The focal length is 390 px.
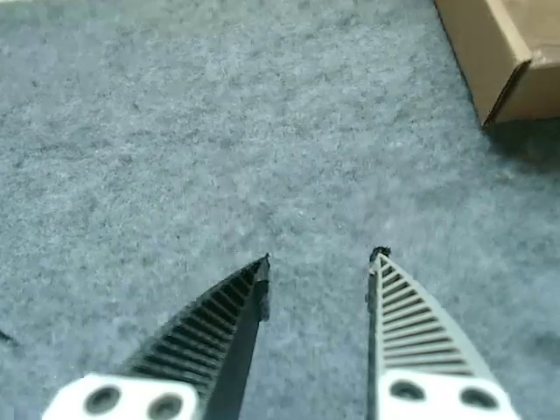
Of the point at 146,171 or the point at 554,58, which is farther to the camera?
the point at 146,171

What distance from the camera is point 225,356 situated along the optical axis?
0.091 meters

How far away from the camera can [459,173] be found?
0.550ft

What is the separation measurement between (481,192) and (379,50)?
0.292ft

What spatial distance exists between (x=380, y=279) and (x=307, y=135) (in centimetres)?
9.2

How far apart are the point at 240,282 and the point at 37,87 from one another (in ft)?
0.629

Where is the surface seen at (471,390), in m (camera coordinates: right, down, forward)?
(0.036, 0.034, 0.074)

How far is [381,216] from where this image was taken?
0.542ft

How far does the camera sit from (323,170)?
178mm

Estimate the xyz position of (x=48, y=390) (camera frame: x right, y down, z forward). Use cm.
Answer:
(-9.3, 7.3, 15.9)

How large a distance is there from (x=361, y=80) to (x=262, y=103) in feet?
0.166

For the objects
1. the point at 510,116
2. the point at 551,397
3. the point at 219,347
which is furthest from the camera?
the point at 510,116

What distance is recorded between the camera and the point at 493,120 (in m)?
0.168

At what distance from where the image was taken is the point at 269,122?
19.3cm

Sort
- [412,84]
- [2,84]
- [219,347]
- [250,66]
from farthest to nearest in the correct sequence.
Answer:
[2,84] > [250,66] > [412,84] > [219,347]

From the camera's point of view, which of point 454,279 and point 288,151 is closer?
point 454,279

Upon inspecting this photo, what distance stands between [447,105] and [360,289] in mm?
95

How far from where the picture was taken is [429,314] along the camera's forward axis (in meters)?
0.098

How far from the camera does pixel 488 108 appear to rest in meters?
0.163

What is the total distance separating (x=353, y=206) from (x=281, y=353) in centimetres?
6.6

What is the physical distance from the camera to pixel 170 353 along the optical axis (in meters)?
0.090

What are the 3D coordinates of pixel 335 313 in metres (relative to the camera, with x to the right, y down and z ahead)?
(0.022, 0.040, 0.153)

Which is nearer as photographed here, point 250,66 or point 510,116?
point 510,116
